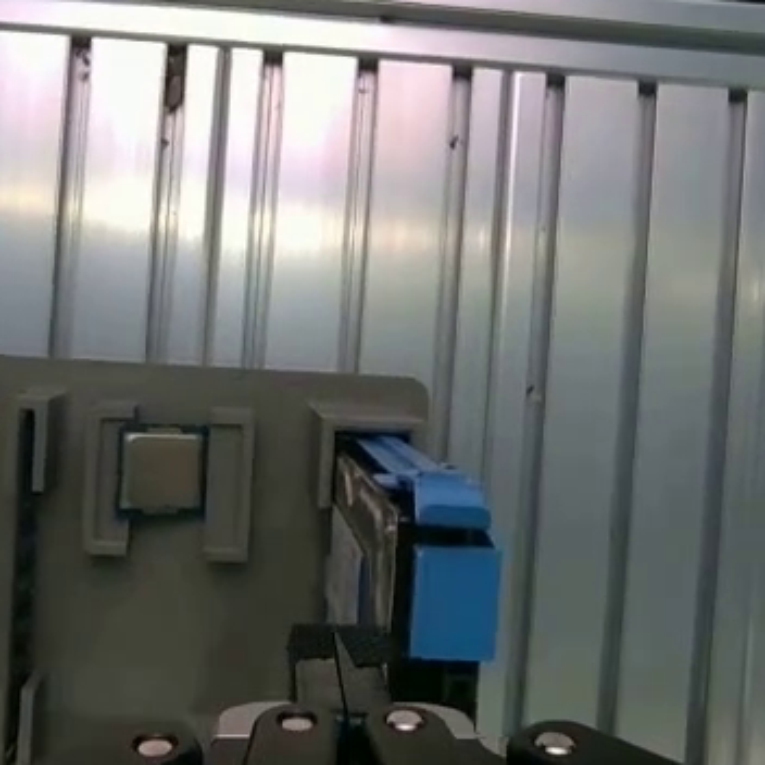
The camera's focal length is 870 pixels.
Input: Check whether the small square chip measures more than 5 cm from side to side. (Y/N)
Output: N
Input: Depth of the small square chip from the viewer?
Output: Roughly 34 cm
